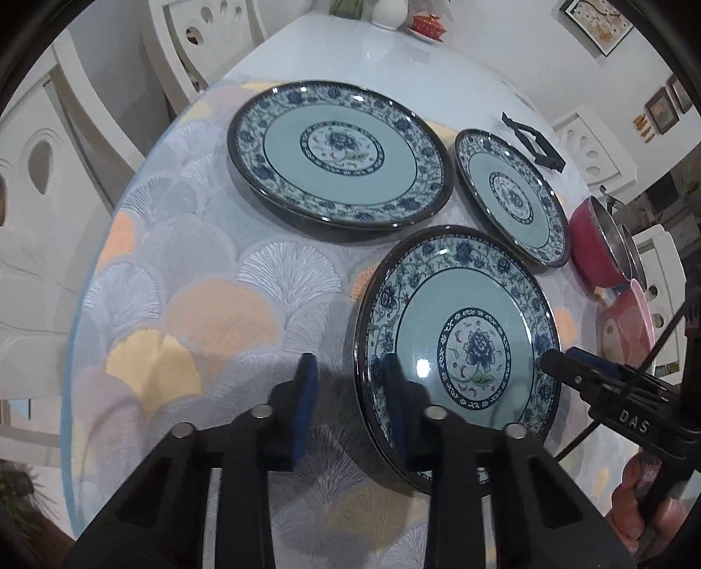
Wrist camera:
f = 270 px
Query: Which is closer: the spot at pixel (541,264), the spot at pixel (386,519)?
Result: The spot at pixel (386,519).
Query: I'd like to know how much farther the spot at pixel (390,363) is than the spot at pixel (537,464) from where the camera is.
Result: 6.6 cm.
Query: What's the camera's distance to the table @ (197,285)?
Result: 12.8 cm.
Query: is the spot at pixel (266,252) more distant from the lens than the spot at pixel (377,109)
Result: No.
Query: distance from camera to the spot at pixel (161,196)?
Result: 13.6 cm.
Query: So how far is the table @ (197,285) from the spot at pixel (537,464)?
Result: 16.4 cm.
